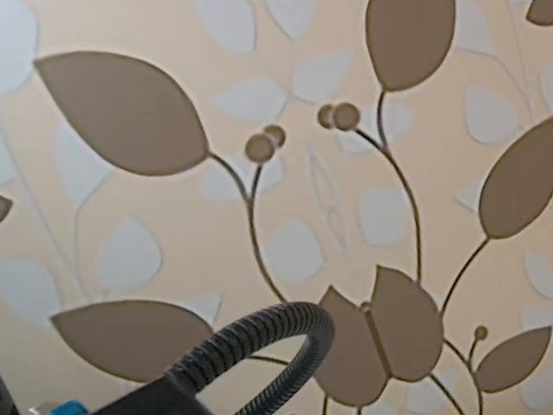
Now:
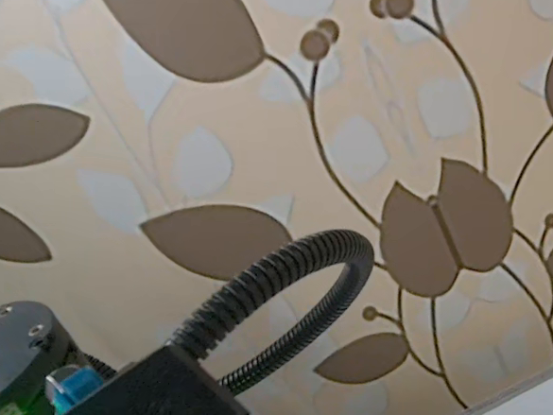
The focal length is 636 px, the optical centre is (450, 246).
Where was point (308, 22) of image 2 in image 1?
[255, 126]
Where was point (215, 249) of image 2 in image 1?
[130, 347]
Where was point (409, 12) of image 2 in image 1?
[355, 126]
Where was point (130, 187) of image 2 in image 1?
[46, 276]
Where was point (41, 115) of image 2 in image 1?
out of view
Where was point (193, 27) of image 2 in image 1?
[138, 121]
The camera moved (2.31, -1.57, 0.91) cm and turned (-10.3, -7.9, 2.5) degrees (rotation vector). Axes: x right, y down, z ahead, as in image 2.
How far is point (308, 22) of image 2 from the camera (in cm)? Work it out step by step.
Match in image 1: (255, 126)
Lens distortion: small, but non-square pixels can throw off triangulation
Estimated depth ≈ 61.4 cm
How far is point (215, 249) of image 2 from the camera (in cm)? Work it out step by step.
Match in image 1: (130, 347)
Lens distortion: small, but non-square pixels can throw off triangulation
Estimated depth ≈ 67.1 cm
